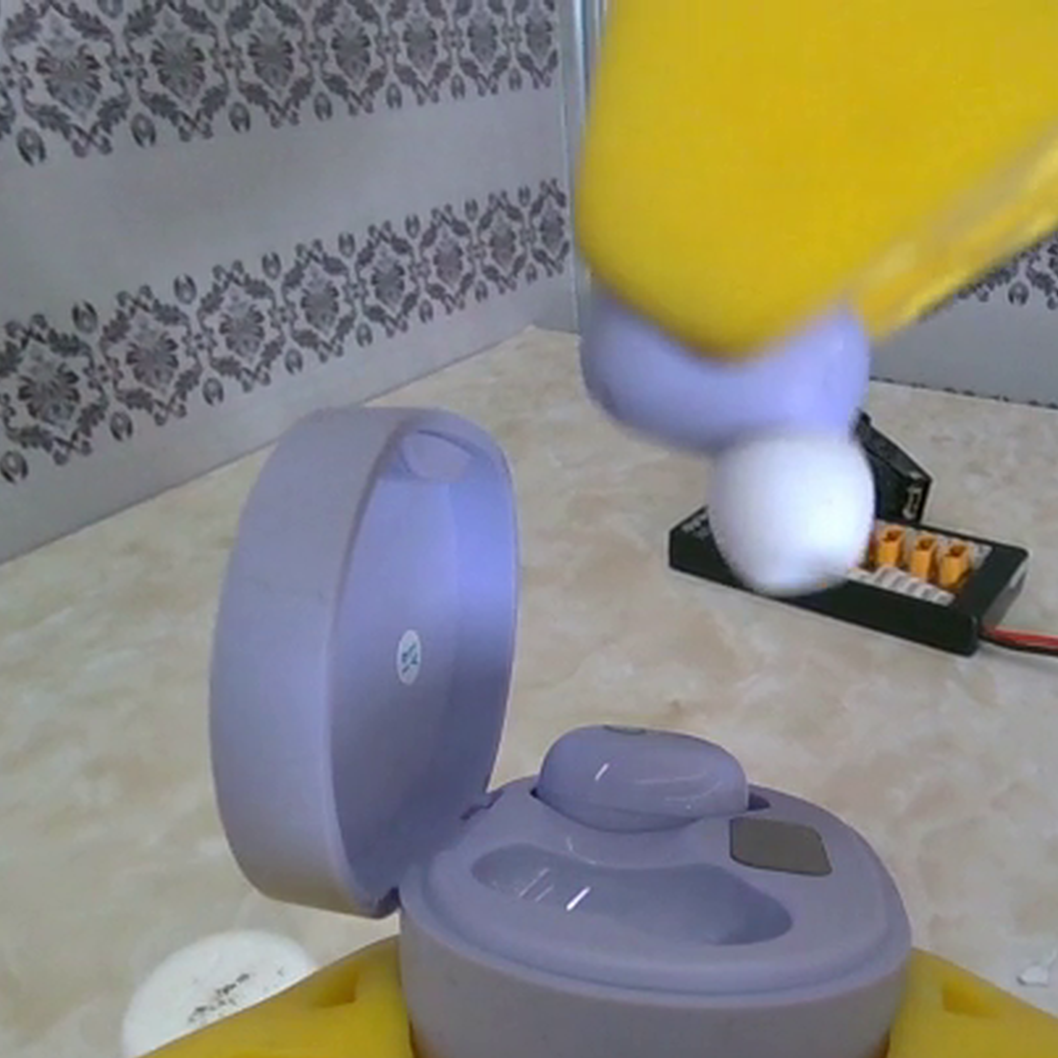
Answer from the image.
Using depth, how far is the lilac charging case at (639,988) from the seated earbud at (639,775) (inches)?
1.4 in.
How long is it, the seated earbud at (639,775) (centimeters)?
2.0 cm.
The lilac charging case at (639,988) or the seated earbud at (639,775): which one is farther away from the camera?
The seated earbud.
